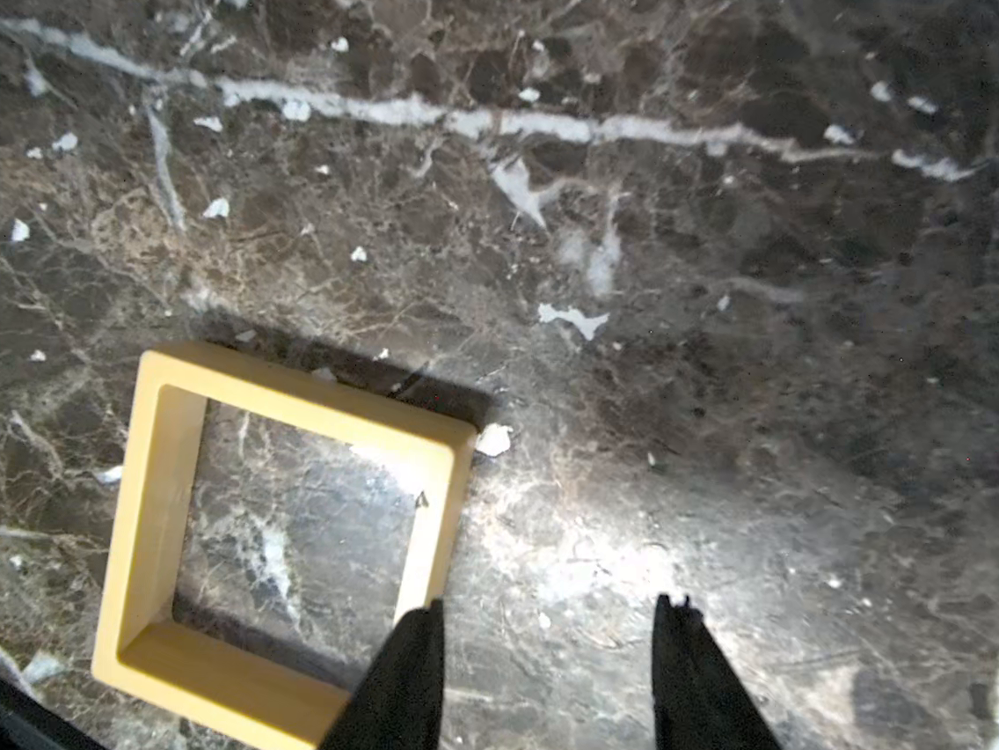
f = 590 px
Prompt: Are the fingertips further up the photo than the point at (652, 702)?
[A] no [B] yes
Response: B

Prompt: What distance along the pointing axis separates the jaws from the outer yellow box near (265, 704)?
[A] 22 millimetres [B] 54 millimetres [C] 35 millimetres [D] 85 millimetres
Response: C

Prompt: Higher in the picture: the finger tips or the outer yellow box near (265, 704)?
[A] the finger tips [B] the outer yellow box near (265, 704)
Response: A

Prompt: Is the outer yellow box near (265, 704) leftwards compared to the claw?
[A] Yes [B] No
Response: A

